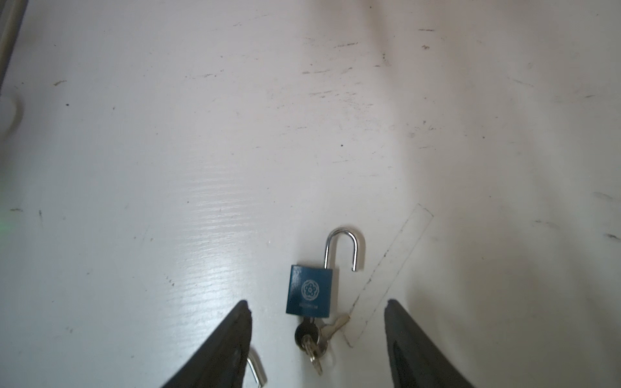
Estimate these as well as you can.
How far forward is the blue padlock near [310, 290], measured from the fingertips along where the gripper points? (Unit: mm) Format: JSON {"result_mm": 25}
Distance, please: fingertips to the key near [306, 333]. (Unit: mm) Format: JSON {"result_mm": 40}
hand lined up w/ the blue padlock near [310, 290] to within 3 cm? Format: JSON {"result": true}
